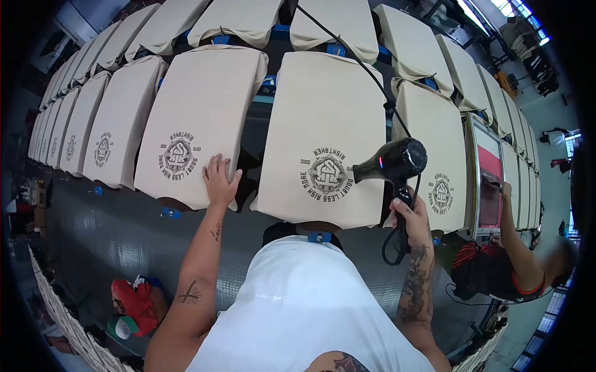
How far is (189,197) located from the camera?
1.858 feet

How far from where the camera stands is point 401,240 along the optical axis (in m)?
0.363

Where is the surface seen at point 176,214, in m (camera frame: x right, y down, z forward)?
(-0.405, 0.093, 0.558)

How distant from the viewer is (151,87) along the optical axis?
1.925 feet

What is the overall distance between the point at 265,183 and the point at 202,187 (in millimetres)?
208

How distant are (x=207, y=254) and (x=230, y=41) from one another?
826 millimetres

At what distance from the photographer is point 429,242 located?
301mm

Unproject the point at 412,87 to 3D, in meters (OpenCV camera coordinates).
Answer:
(0.517, -0.439, 0.639)

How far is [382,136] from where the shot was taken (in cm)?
59.7

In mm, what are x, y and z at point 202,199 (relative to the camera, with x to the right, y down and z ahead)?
(-307, 41, 574)

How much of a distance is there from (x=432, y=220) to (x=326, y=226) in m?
0.445

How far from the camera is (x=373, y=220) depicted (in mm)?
598

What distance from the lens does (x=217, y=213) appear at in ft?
1.573

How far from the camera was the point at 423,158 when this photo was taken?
30.5 centimetres

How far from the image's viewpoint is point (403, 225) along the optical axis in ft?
1.174
